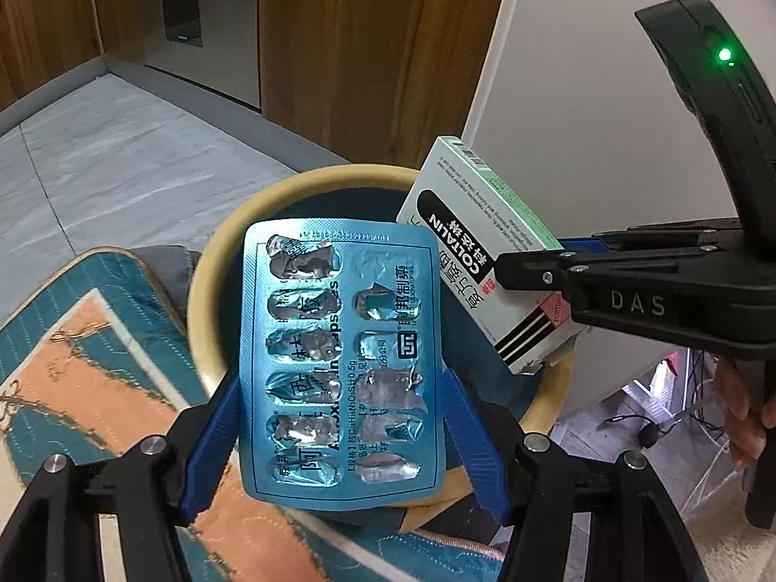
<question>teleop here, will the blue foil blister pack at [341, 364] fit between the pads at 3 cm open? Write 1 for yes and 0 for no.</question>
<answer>0</answer>
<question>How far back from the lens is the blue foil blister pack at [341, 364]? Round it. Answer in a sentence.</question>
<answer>From the lens, the blue foil blister pack at [341, 364] is about 11 cm away.</answer>
